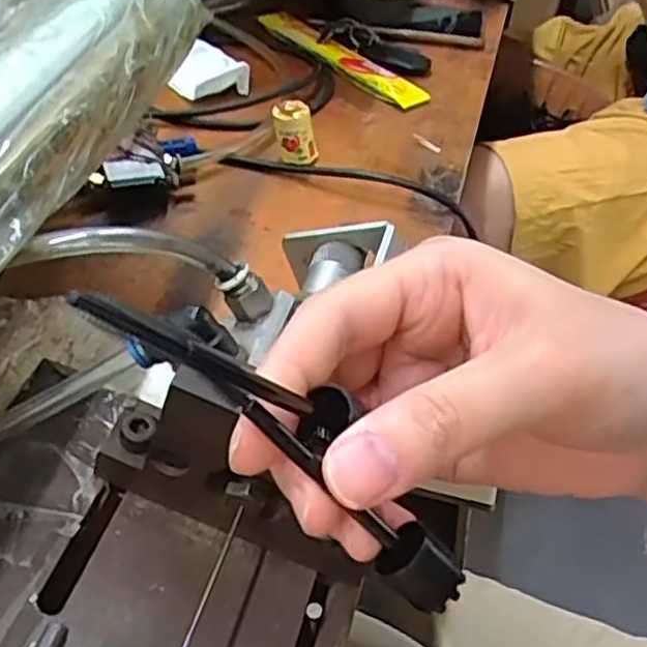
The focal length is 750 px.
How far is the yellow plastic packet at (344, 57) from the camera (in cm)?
66.2
